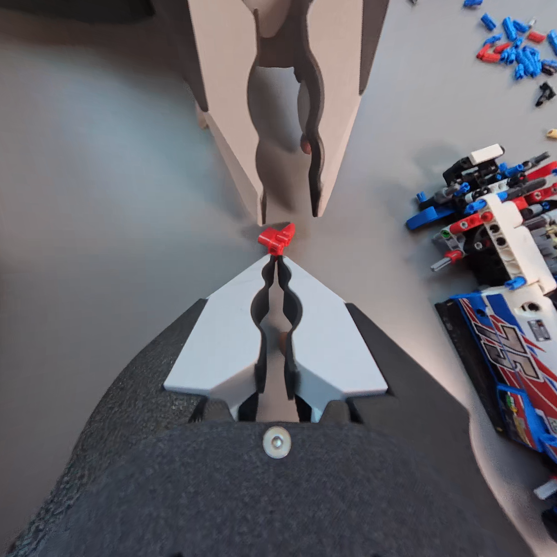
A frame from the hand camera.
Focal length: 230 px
**Question:** Say whether the surface at <490, 106> is located less than 500 millimeters from the camera that shot this.
a: No
b: Yes
**Answer:** b

**Question:** Depth to the surface at <135, 155>, please.
a: 45 millimeters
b: 85 millimeters
c: 162 millimeters
d: 24 millimeters
**Answer:** c

**Question:** Estimate the camera's range to the surface at <196, 123>.
a: 80 millimeters
b: 170 millimeters
**Answer:** b

**Question:** In this image, is the surface at <345, 207> over 410 millimeters away from the camera?
a: No
b: Yes
**Answer:** a

**Question:** Find the depth of the surface at <95, 188>.
a: 75 millimeters
b: 155 millimeters
**Answer:** b

